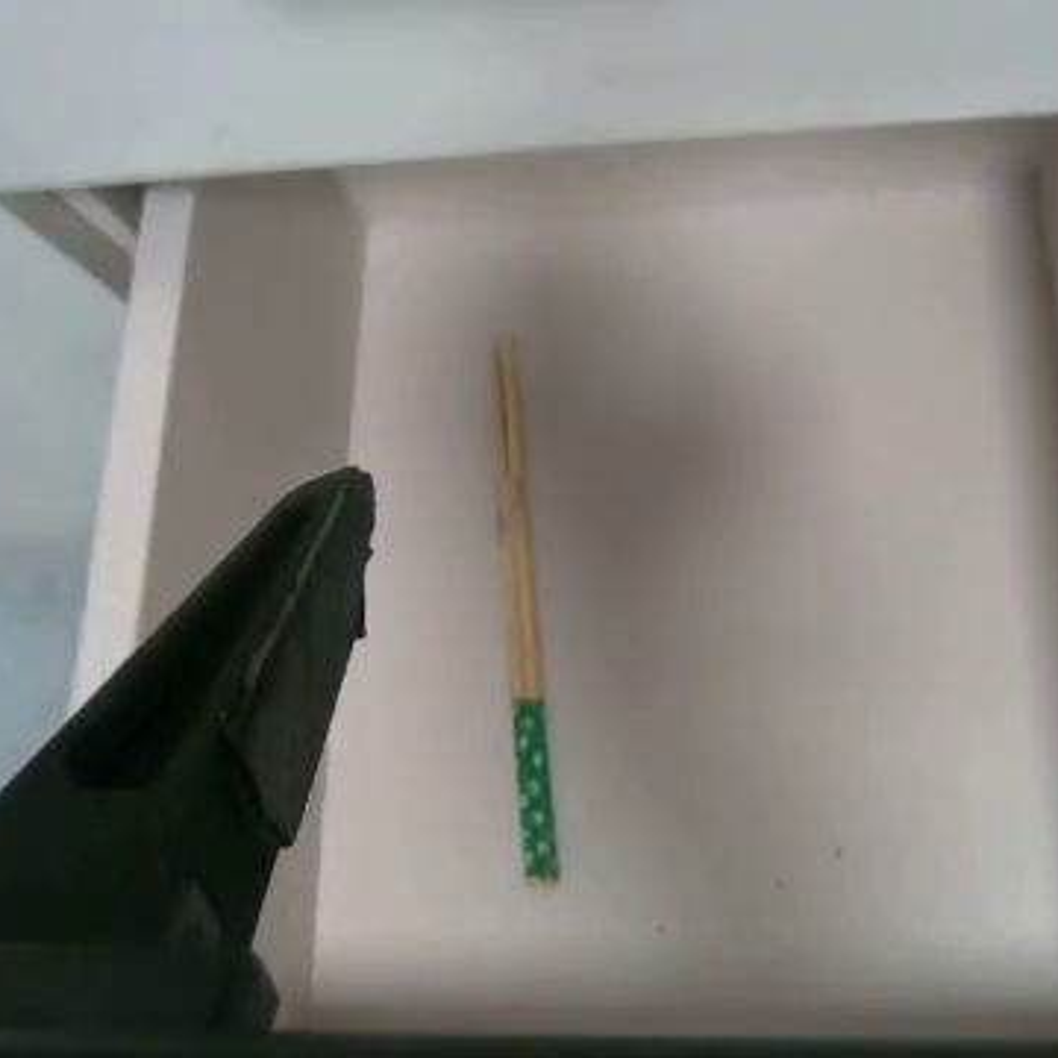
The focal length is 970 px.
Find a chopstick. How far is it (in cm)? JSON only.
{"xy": [509, 424], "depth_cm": 42.8}
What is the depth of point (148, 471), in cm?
29.7
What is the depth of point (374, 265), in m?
0.448
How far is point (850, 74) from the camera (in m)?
0.244
